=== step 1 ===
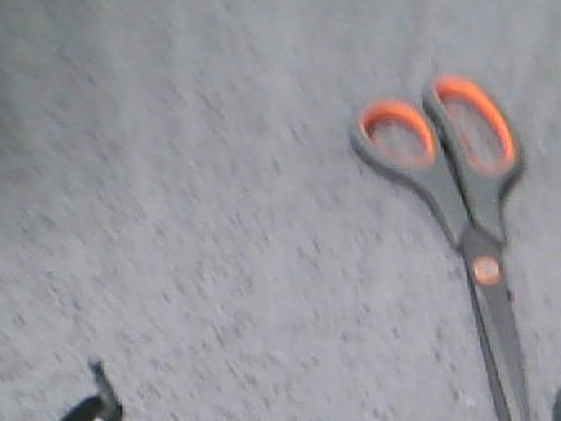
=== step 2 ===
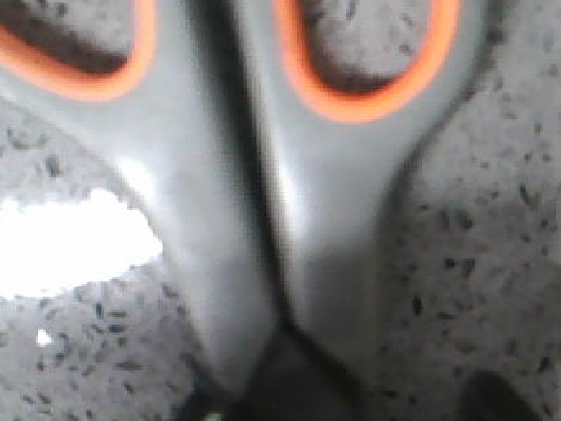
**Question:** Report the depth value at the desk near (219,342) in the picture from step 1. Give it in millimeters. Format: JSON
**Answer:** {"value_mm": 318}

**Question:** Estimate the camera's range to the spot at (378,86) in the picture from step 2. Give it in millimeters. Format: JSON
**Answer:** {"value_mm": 113}

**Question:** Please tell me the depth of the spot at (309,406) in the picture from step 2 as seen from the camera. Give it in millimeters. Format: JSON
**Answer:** {"value_mm": 112}

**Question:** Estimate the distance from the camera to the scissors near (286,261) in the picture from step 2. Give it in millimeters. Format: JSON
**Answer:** {"value_mm": 109}

